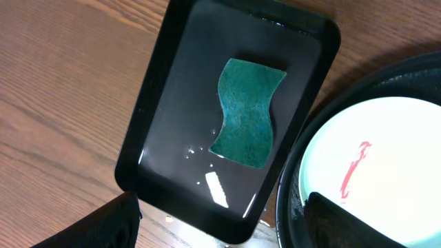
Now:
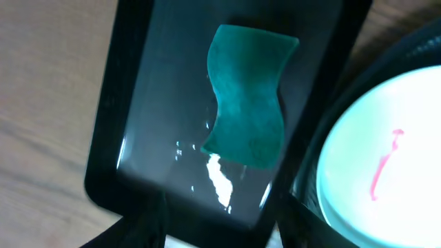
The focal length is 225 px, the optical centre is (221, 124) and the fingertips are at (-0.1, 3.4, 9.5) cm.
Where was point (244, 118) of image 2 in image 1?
[243, 128]
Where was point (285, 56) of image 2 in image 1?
[276, 85]
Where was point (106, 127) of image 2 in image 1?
[135, 129]
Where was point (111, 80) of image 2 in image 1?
[145, 93]
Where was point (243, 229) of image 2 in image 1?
[237, 219]
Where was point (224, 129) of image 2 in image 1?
[227, 135]
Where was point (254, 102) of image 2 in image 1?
[251, 117]
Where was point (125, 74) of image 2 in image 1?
[154, 90]
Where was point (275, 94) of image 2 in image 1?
[267, 111]
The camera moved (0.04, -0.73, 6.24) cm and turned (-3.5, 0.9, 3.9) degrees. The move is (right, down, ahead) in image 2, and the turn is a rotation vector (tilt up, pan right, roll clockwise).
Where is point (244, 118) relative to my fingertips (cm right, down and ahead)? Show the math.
In image 1: (243, 128)
Lens distortion: small
Corrected for the turn = (243, 128) rotated by (3.5, -0.9, -3.9) degrees = (239, 113)
Disparity in x = 239 - 244 = -5 px, too small to triangulate
Estimated depth ≈ 19.3 cm
Right of the camera = (x - centre x) × depth / focal length = (244 - 221) × 19.3 / 225 = 2.0 cm
Down from the camera = (y - centre y) × depth / focal length = (118 - 124) × 19.3 / 225 = -0.5 cm
From the fingertips = (right, down, depth) - fingertips = (2.0, -0.5, 19.3) - (-0.1, 3.4, 9.5) = (2.1, -3.9, 9.8) cm
Is that point where the fingertips would close? no
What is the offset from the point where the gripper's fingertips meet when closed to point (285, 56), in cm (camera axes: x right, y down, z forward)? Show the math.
In image 1: (276, 85)
Lens distortion: small, but there's too little parallax to triangulate reliably
Estimated depth ≈ 17.9 cm
Right of the camera = (x - centre x) × depth / focal length = (285 - 221) × 17.9 / 225 = 5.1 cm
Down from the camera = (y - centre y) × depth / focal length = (56 - 124) × 17.9 / 225 = -5.4 cm
From the fingertips = (right, down, depth) - fingertips = (5.1, -5.4, 17.9) - (-0.1, 3.4, 9.5) = (5.2, -8.8, 8.4) cm
Is that point where the fingertips would close? no
